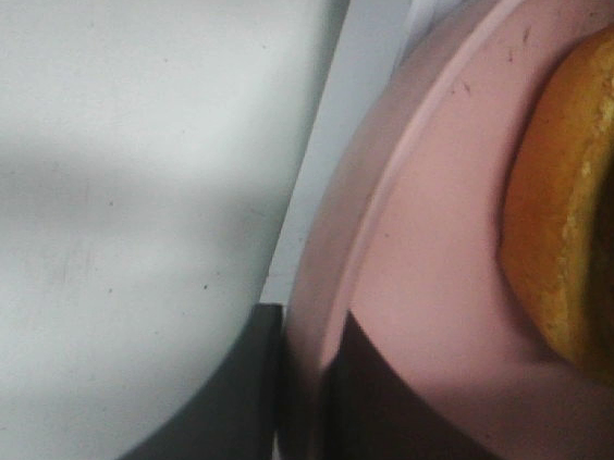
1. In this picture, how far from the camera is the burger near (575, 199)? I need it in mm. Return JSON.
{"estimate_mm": 138}
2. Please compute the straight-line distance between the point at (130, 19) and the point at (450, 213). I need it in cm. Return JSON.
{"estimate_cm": 10.1}
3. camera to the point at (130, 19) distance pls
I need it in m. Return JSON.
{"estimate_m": 0.142}
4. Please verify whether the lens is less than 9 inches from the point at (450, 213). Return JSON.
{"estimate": true}
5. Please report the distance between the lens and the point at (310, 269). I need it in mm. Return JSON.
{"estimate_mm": 102}
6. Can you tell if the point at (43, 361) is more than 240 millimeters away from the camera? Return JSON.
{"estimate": false}
